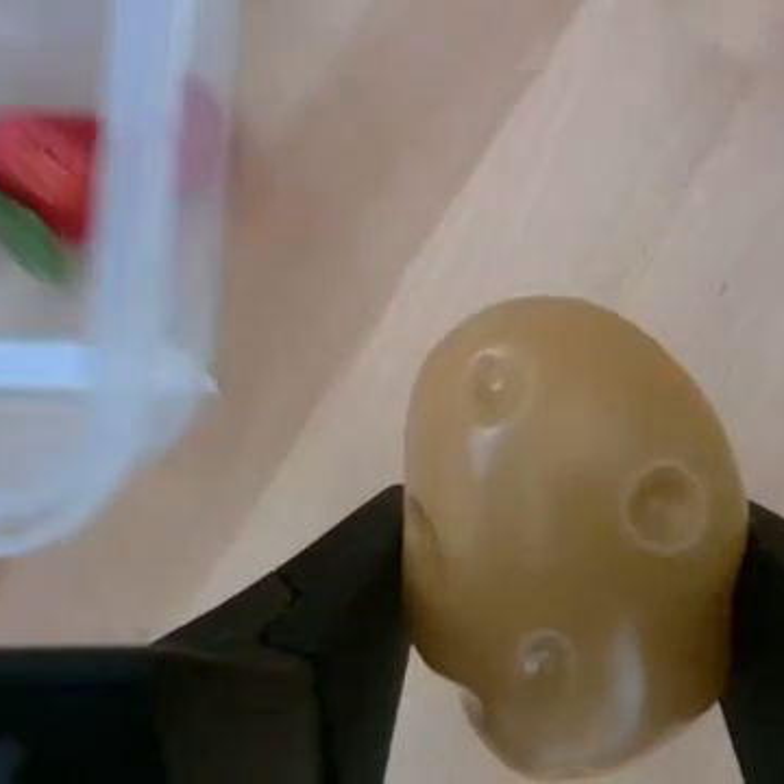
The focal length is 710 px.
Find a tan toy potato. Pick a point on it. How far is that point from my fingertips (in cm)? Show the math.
Where the fingertips would meet: pixel (551, 522), depth ≈ 11.0 cm
Tan toy potato: pixel (578, 510), depth ≈ 7.5 cm
Forward = object depth - fingertip depth = 7.5 - 11.0 = -3.5 cm
Right of the fingertips ≈ 0.0 cm
Down from the fingertips ≈ -0.7 cm
Total distance = √(forward² + right² + down²) = √((-3.5)² + 0.0² + (-0.7)²) = 3.6 cm
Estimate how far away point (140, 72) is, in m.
0.11
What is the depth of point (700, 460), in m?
0.08
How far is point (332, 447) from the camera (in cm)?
17.5
